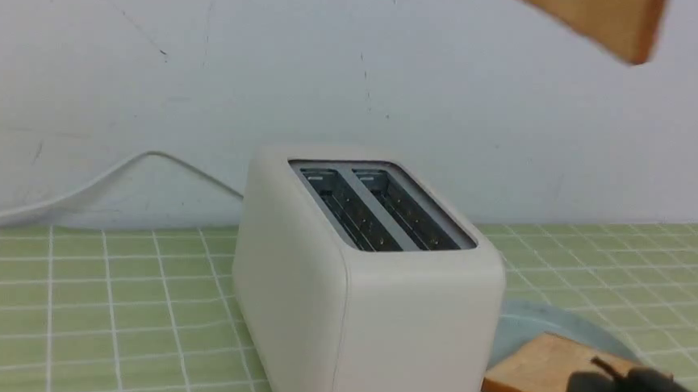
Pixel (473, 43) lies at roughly 79.8 cm from the camera.
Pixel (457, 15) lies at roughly 77.7 cm from the camera.
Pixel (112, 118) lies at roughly 70.2 cm from the camera.
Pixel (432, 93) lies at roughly 80.7 cm from the camera.
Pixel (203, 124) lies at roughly 73.4 cm from the camera.
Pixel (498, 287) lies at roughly 45.9 cm from the camera.
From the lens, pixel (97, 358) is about 54.6 cm away.
